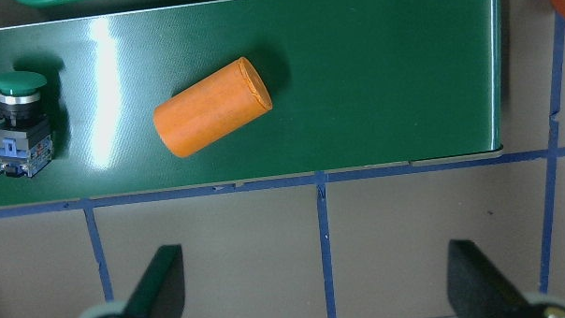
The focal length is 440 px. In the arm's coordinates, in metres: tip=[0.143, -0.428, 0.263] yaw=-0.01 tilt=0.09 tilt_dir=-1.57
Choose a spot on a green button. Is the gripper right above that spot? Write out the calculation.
Green button: at (18, 83)
Where the gripper would land: (295, 116)
Offset right in the picture ≈ -0.210 m
Offset up in the picture ≈ 0.036 m
Picture right, in the arm's axes = (cos(yaw), sin(yaw)) = (cos(-0.01), sin(-0.01)) = (1.000, -0.010)
Picture up, in the arm's axes = (-sin(yaw), cos(yaw)) = (0.010, 1.000)
Move = offset right × picture right + offset up × picture up = -0.210 × (1.000, -0.010) + 0.036 × (0.010, 1.000) = (-0.210, 0.038) m
Target = tip + move = (0.143, -0.428) + (-0.210, 0.038) = (-0.067, -0.390) m
Distance to move = √((-0.210)² + 0.038²) = 0.213 m
Lined up (within 0.02 m)? 0.213 ≥ 0.02, so no
